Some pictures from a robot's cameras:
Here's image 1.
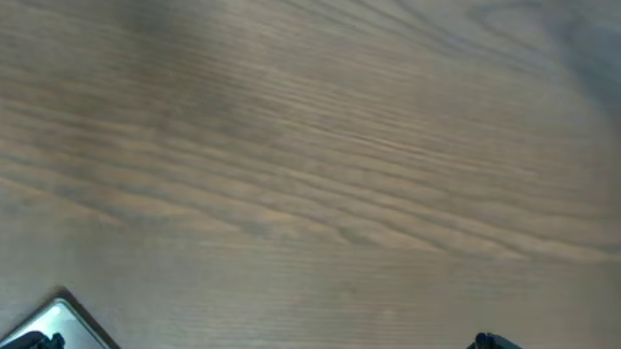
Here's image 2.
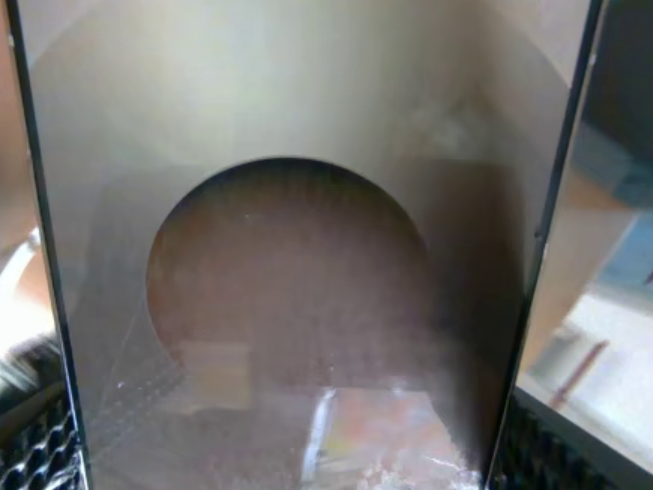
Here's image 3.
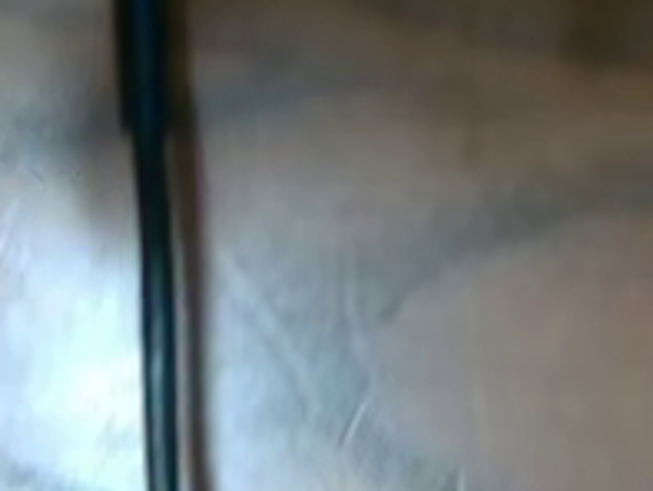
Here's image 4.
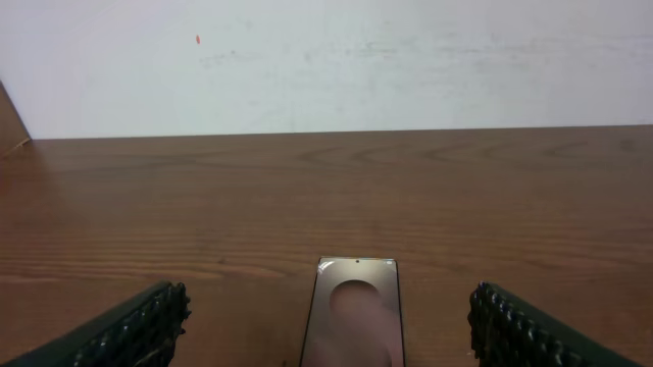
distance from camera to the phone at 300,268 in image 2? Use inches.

3.1 inches

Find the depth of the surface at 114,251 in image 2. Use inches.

3.0 inches

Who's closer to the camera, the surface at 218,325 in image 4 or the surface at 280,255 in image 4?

the surface at 218,325 in image 4

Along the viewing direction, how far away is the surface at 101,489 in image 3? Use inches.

6.4 inches

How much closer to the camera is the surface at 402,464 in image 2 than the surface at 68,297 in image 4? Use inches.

8.1 inches

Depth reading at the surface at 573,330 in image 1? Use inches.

18.8 inches

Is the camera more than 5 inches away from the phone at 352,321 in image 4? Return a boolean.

true

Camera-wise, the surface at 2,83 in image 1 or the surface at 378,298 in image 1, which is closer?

the surface at 2,83 in image 1

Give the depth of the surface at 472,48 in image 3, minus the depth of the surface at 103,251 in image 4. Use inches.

-8.1 inches

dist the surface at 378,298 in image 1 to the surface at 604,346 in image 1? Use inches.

10.7 inches

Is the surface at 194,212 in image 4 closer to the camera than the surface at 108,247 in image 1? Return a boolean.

false

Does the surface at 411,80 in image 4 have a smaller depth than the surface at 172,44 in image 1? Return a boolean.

false

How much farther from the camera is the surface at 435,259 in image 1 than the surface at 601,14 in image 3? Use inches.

10.8 inches

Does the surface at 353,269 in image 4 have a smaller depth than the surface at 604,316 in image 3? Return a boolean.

false

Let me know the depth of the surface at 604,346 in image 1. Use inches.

19.4 inches

